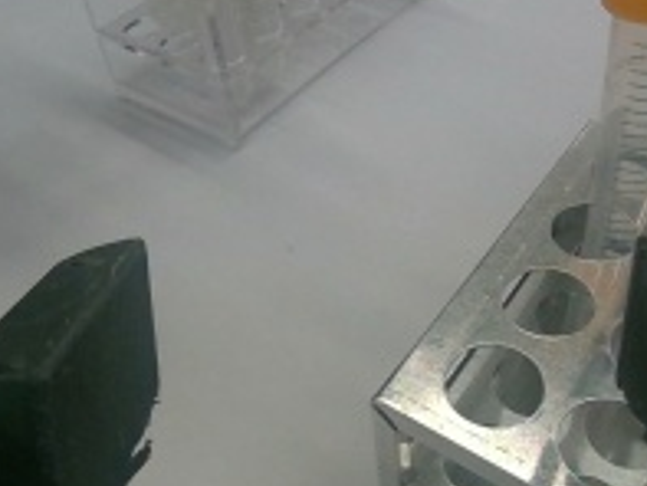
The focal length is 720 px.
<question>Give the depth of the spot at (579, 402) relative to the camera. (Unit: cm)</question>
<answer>12.8</answer>
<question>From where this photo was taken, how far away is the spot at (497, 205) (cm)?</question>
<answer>27.1</answer>
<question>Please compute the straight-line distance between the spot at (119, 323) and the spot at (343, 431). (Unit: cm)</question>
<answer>13.4</answer>
